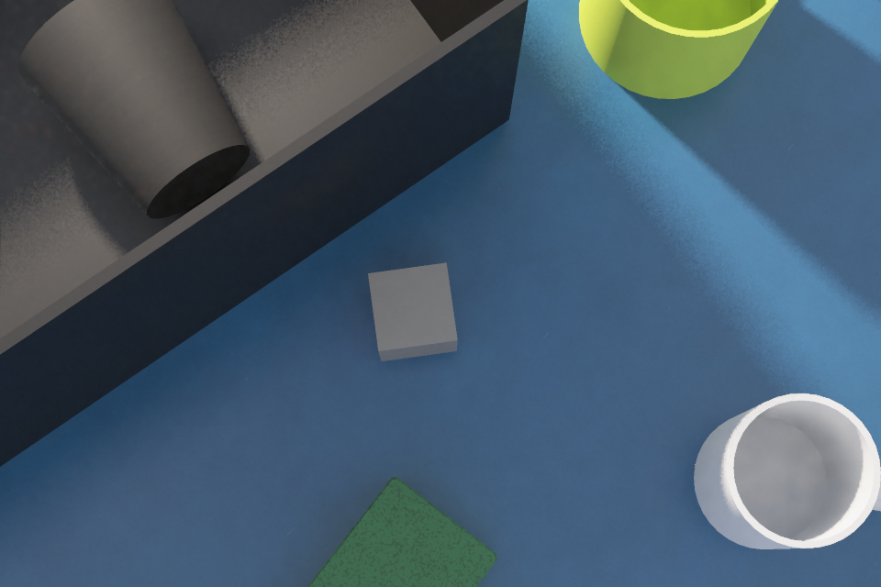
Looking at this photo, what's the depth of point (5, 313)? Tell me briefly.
About 755 mm from the camera.
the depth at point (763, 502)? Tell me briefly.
Maybe 738 mm.
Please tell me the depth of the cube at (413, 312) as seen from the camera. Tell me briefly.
Maybe 720 mm.
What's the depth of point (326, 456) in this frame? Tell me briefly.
746 mm, roughly.
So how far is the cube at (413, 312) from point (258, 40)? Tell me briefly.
171 mm or so.
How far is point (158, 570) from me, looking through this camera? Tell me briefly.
That's 736 mm.
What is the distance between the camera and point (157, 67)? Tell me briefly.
Depth: 700 mm.
